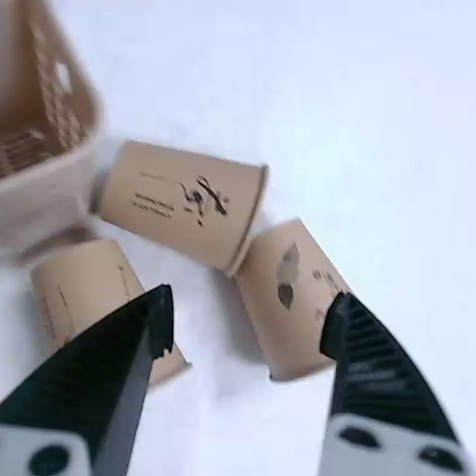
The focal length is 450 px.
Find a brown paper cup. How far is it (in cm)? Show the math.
Pixel: (190, 202)
Endpoints: (108, 180), (252, 221)
Size in the image = √((252 − 108)² + (221 − 180)²) = 150 px
Actual size ≈ 8.5 cm
Distance = focal length × actual size ÷ size in the image = 450 × 8.5 ÷ 150 = 25.5 cm
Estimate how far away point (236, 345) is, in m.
0.298
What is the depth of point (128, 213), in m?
0.258
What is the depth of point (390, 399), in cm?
8.7
